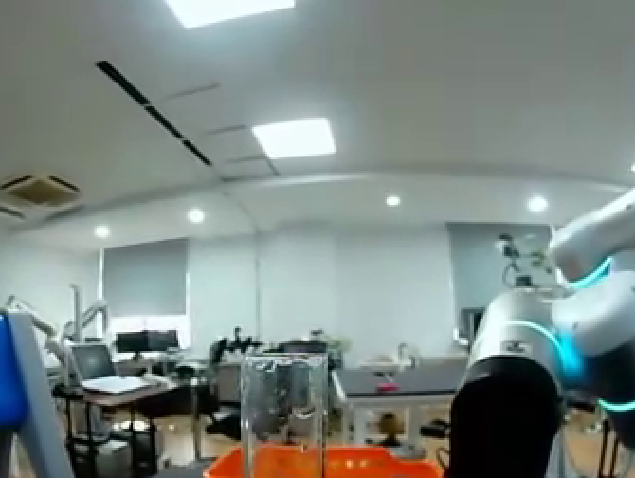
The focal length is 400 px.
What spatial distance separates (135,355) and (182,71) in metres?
4.378

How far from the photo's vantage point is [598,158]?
3.215 m

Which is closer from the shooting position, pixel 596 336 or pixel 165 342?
pixel 596 336

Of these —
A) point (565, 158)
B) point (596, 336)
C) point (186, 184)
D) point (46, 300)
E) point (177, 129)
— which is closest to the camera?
point (596, 336)

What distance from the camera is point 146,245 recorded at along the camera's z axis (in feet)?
18.510

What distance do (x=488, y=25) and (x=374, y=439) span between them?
3249 millimetres

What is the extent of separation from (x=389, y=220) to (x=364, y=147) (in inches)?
79.79

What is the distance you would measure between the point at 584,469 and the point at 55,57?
4411mm

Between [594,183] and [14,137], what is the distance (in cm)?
547.0

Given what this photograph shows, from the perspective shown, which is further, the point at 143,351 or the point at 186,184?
the point at 143,351

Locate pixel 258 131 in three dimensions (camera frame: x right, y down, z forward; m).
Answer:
(-0.439, -0.859, 3.089)

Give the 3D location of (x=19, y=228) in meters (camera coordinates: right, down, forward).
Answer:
(-3.749, -0.372, 4.167)

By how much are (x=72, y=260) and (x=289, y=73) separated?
476.3cm

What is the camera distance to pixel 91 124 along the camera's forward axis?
104.27 inches

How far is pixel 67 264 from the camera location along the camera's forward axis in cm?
523.7

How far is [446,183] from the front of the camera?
13.328ft

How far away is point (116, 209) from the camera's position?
4.155 meters

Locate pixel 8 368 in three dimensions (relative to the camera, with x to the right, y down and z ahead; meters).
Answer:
(-0.187, 0.067, 0.182)

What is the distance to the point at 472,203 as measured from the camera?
15.258ft

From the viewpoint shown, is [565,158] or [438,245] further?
[438,245]

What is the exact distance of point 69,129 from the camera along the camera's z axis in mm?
2635

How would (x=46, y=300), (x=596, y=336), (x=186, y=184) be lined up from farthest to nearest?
(x=46, y=300) > (x=186, y=184) > (x=596, y=336)

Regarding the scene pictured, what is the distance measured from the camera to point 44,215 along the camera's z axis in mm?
4128
